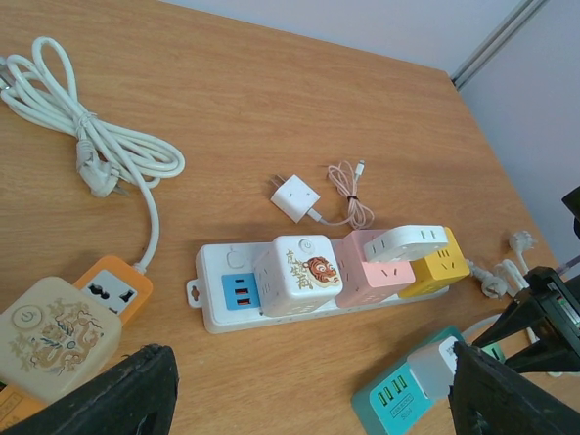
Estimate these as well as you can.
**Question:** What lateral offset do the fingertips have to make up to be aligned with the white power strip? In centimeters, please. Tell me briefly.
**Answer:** Approximately 9.0 cm to the left.

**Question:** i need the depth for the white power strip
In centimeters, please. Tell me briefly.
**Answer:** About 35.3 cm from the camera.

